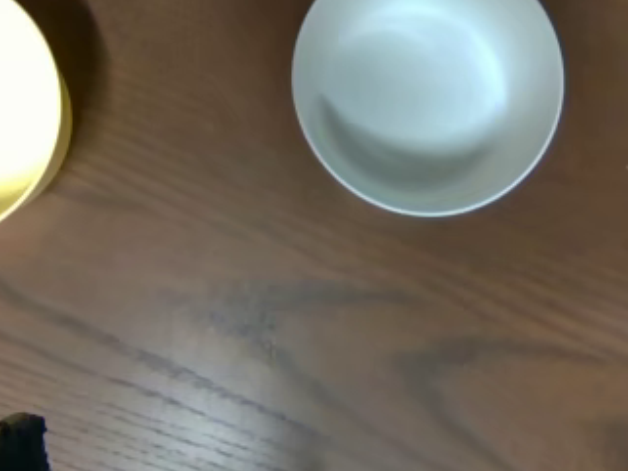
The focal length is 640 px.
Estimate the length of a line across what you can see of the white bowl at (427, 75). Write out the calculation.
Real size ≈ 12.0 cm
Opposite edges: (294, 80), (562, 80)
Apparent size = 562 - 294 = 268 px
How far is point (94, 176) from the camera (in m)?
0.313
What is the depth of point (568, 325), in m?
0.327
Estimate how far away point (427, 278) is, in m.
0.323
